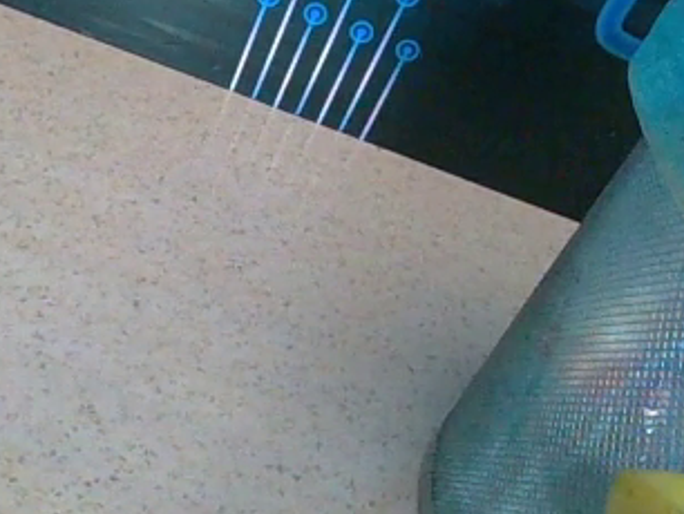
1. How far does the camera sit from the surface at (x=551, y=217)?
About 0.724 m
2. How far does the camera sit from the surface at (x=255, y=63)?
About 0.657 m
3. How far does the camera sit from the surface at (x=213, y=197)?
About 0.573 m
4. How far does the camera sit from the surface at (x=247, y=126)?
About 0.644 m
